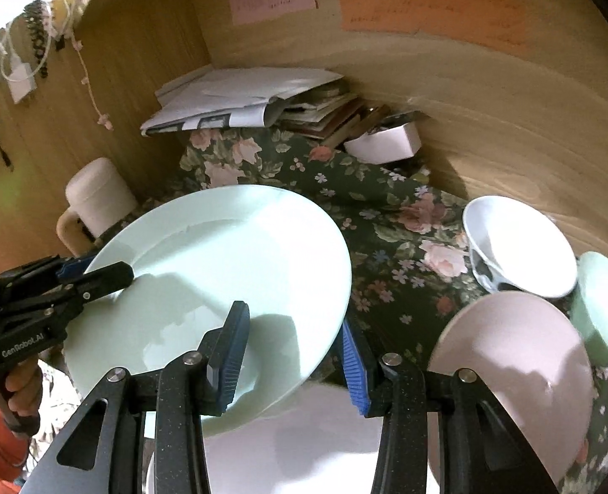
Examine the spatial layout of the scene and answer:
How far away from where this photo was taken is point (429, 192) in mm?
234

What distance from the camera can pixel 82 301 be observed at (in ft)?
0.367

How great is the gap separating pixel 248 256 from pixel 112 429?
125 mm

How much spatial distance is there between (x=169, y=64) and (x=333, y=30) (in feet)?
0.827

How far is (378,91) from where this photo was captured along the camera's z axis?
0.257m

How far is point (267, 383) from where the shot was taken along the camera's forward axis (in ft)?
0.307

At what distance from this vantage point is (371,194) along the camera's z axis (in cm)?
24.4

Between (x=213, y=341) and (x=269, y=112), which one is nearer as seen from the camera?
(x=213, y=341)

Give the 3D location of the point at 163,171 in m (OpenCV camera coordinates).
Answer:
(-0.215, -0.118, 0.348)

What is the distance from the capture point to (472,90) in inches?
7.44

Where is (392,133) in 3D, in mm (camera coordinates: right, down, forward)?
(86, -108, 223)

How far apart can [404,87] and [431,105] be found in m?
0.036

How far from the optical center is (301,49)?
264 mm

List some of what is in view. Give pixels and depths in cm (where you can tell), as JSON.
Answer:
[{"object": "green bowl", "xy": [603, 304]}, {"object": "white box", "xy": [385, 143], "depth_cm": 23.2}, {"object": "white plate", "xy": [297, 451], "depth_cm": 13.4}, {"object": "pink dish", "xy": [515, 367]}]

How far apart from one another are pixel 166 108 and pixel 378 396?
37.2 centimetres

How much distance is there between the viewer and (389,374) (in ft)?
0.232

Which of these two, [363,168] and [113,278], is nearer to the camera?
[113,278]
